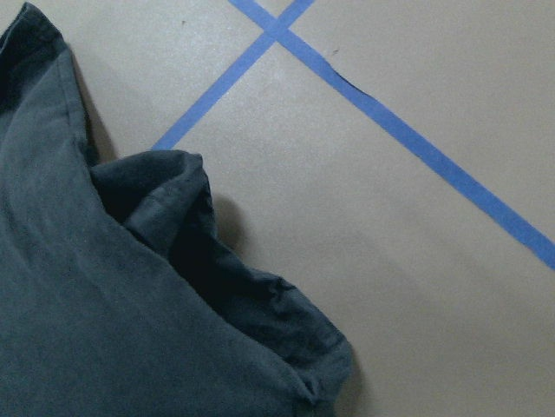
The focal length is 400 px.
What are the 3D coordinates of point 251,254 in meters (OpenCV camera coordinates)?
(-0.014, 0.026, 0.216)

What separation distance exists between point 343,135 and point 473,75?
7.4 centimetres

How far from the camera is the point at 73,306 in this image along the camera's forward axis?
192 mm

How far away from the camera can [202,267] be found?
204 mm

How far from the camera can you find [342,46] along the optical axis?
0.229m

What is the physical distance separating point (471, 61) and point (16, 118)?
0.865ft

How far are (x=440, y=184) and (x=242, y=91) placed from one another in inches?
4.82

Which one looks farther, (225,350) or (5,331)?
(5,331)

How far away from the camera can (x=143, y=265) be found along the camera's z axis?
18.2 centimetres

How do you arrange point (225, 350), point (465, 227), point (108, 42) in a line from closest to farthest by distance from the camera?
point (225, 350) < point (465, 227) < point (108, 42)

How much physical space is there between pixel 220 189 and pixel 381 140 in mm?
92

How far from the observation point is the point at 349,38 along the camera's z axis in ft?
0.753

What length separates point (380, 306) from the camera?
7.76 inches

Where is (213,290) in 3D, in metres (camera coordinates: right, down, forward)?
(-0.033, 0.043, 0.206)

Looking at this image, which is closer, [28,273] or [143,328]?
[143,328]

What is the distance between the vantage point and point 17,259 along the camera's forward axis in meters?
0.207

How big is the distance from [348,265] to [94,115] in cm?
18.4

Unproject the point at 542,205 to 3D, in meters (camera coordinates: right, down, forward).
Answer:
(0.126, -0.001, 0.191)

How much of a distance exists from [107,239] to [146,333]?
4.6cm

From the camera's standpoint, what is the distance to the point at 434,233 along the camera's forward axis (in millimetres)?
199

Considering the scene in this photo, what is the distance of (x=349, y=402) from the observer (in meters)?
0.192

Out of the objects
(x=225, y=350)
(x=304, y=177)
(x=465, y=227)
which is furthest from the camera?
(x=304, y=177)

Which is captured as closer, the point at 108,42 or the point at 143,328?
the point at 143,328
